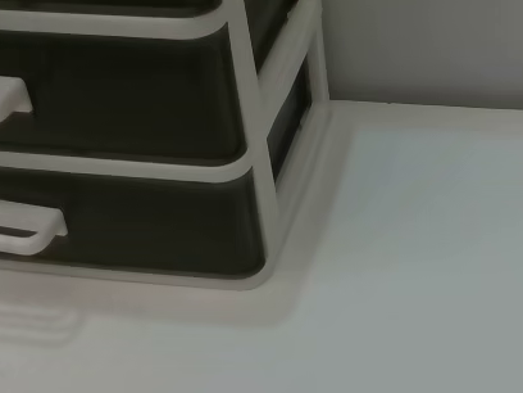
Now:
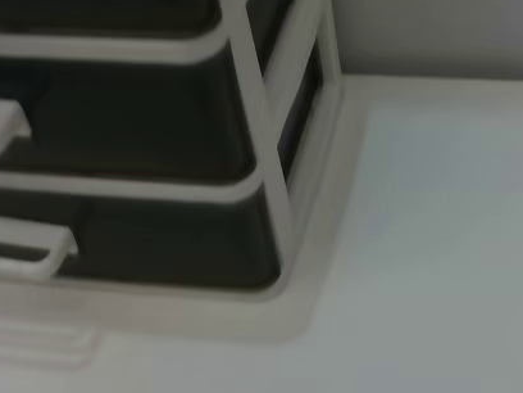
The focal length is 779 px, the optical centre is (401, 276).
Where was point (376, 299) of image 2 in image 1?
[356, 294]
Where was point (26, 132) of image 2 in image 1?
[26, 110]
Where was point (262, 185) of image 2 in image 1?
[251, 170]
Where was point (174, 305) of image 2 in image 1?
[159, 294]
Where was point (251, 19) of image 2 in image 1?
[248, 16]
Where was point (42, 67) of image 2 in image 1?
[49, 41]
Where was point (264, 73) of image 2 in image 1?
[258, 74]
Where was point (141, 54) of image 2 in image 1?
[143, 29]
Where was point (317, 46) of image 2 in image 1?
[307, 65]
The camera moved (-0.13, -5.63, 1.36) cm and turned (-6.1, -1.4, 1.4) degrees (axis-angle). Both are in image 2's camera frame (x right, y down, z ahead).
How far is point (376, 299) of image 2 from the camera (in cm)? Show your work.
Match in image 1: (356, 294)
Lens distortion: small
Without the rotation = (356, 294) rotated by (6.1, 1.4, -1.4) degrees = (374, 212)
Disparity in y = 212 - 299 = -87 px
Pixels from centre = 212 - 276 = -64 px
Depth = (focal length · move down - pixels from centre · move ahead) / disparity = (779 · (-5.63) - (-64) · 1.36) / (-87) = (-4385.77 - (-87.04)) / (-87) = -4298.73 / (-87) = 49.4 cm
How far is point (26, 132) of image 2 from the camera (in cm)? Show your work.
Match in image 1: (26, 110)
Lens distortion: small
Without the rotation = (26, 110) rotated by (6.1, 1.4, -1.4) degrees = (34, 33)
Disparity in y = 33 - 132 = -99 px
Pixels from centre = 33 - 276 = -243 px
Depth = (focal length · move down - pixels from centre · move ahead) / disparity = (779 · (-5.63) - (-243) · 1.36) / (-99) = (-4385.77 - (-330.48)) / (-99) = -4055.29 / (-99) = 41.0 cm
